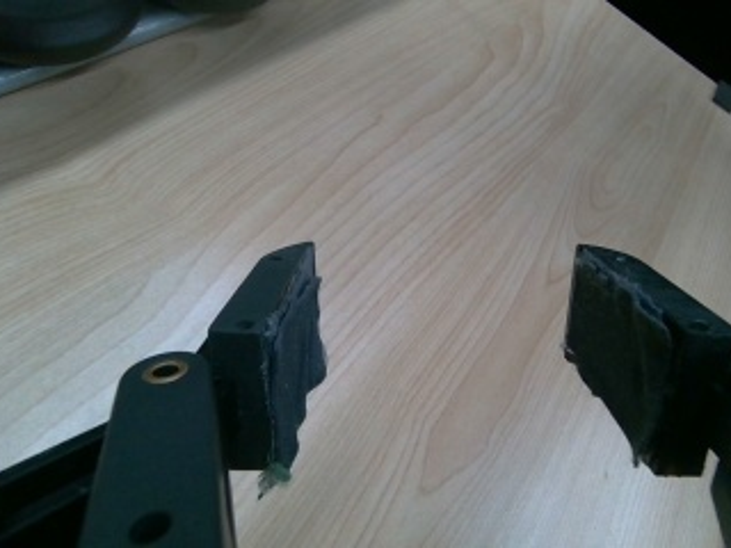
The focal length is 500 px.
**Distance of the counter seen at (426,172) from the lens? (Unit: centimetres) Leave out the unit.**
26.7

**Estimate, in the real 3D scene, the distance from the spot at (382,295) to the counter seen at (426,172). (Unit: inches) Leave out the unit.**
3.3

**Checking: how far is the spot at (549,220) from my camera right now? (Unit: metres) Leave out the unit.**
0.277

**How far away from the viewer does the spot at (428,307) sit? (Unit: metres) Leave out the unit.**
0.223

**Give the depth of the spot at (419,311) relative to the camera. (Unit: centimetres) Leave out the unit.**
22.1

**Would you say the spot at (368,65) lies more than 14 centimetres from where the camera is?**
Yes.

